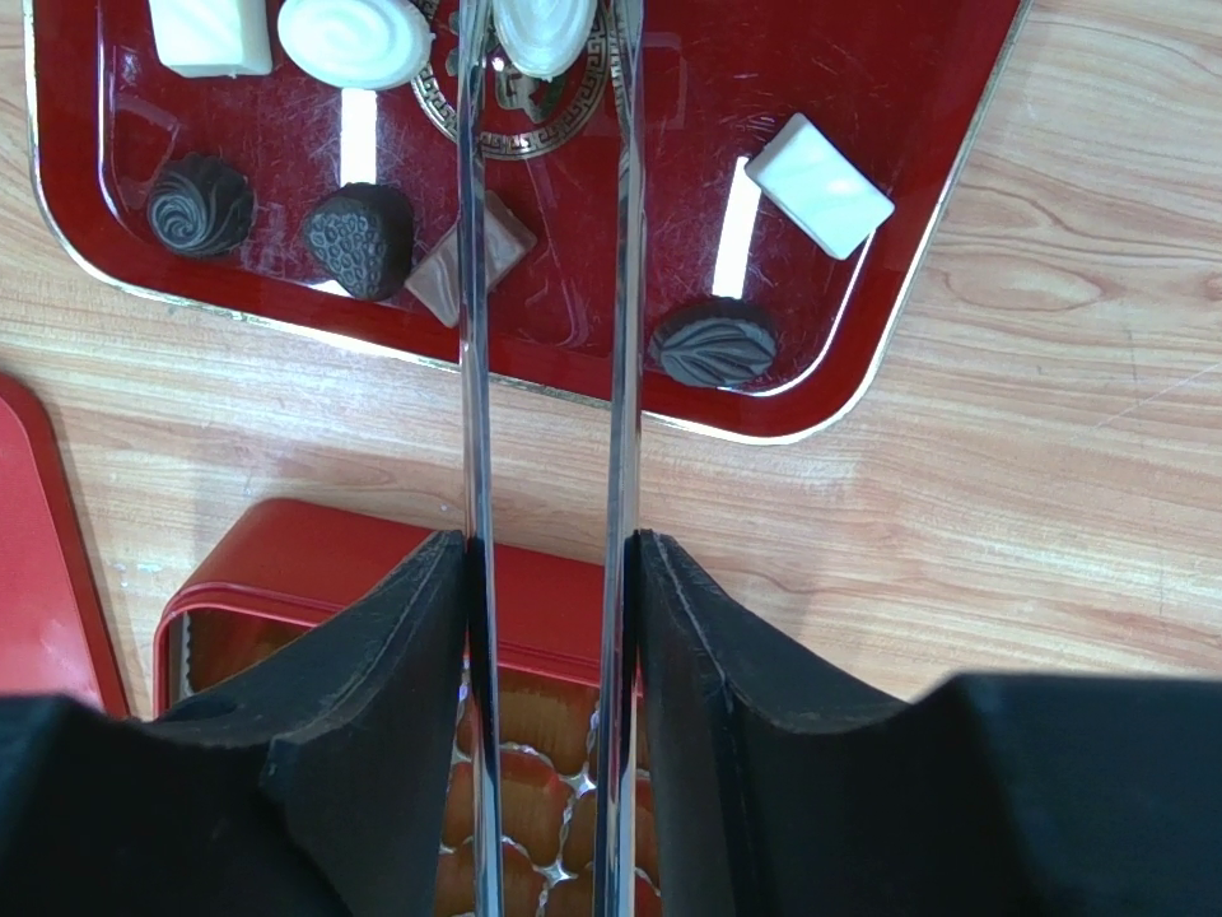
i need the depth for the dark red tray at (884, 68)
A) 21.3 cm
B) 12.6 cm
A
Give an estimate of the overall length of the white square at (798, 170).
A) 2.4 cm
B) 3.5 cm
B
